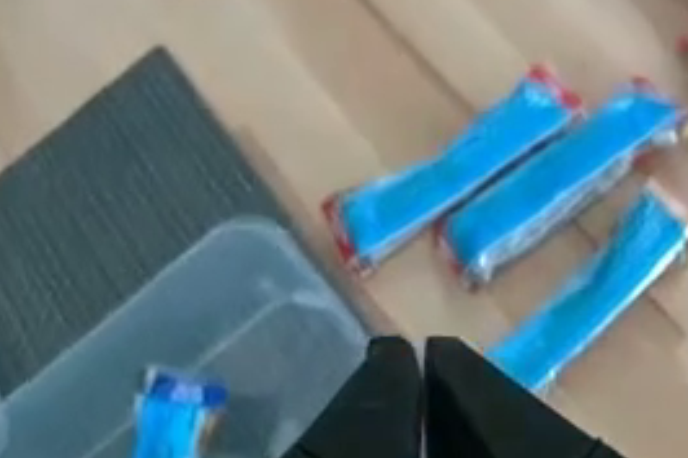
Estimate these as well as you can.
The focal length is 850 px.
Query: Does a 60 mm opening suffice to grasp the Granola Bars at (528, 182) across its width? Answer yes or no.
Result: yes
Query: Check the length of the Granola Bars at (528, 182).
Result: about 119 mm
